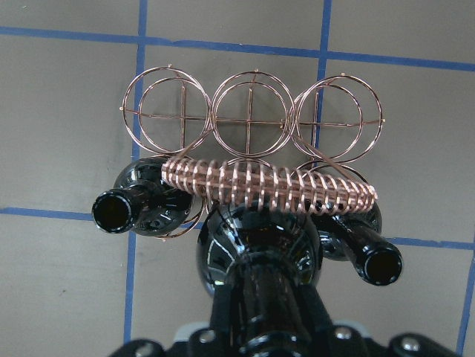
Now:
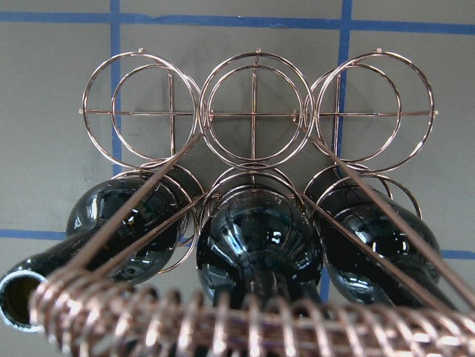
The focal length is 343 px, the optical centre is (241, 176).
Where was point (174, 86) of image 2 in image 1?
[186, 96]
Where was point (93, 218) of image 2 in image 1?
[136, 182]
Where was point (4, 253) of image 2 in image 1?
[32, 230]
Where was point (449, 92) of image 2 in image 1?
[402, 110]
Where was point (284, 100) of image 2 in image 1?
[274, 111]
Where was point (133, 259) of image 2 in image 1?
[161, 214]
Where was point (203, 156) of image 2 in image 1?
[207, 153]
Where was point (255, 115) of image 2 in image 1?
[250, 121]
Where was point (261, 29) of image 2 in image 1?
[257, 54]
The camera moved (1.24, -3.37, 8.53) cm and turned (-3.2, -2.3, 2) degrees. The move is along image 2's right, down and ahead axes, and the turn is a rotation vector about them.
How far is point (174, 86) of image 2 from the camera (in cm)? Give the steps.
Same point in image 1: (186, 96)
Lens distortion: small
Without the rotation = (186, 96) rotated by (3.2, 2.3, -2) degrees = (196, 78)
Parallax in x = 196 - 174 = 22 px
Pixels from centre = 196 - 241 = -45 px
Depth = (focal length · move right - pixels from centre · move ahead) / parallax = (343 · 1.24 - (-45) · 8.53) / 22 = (425.32 - (-383.85)) / 22 = 809.17 / 22 = 36.8 cm
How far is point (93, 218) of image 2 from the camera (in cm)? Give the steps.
Same point in image 1: (136, 182)
Lens distortion: small
Without the rotation = (136, 182) rotated by (3.2, 2.3, -2) degrees = (151, 166)
Parallax in x = 151 - 93 = 58 px
Pixels from centre = 151 - 241 = -90 px
Depth = (focal length · move right - pixels from centre · move ahead) / parallax = (343 · 1.24 - (-90) · 8.53) / 58 = (425.32 - (-767.7)) / 58 = 1193.02 / 58 = 20.6 cm
